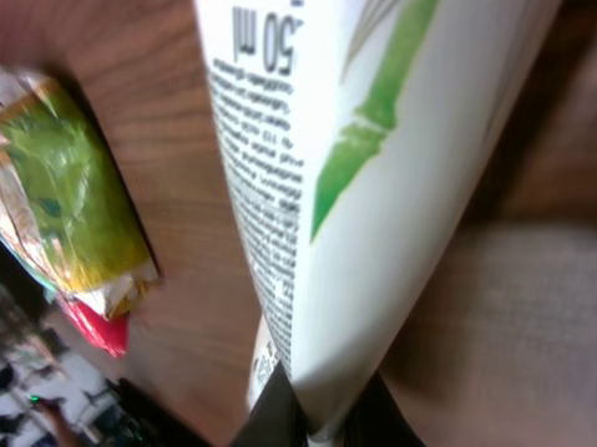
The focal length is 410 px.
Not the pixel distance, the real one: how far is the spot at (18, 201) from the spot at (23, 102) (centimetres)?

About 5.2 centimetres.

What's the distance to the spot at (119, 392) from the camera position (centimetres)?

About 58.1 centimetres.

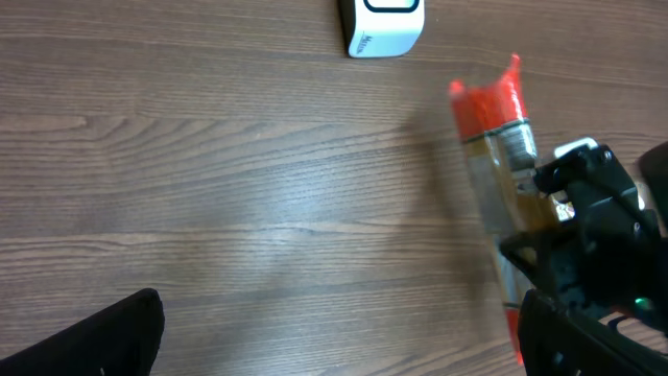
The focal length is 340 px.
Not the pixel distance, the real one: how far is the spot at (275, 182) from the spot at (343, 198) (centimetres)?

About 8.4 centimetres.

What's the distance to the spot at (114, 101) from the camera position (centimetres)?

About 36.1 centimetres.

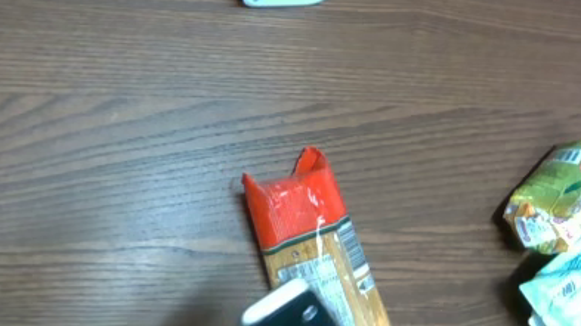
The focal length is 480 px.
Not the pixel distance, the real one: how far is the spot at (388, 258) from the spot at (334, 288) (centimetres)?

About 7.7 centimetres.

What's the distance to the spot at (342, 151) from the camera position (centimetres)?

About 45.7 centimetres.

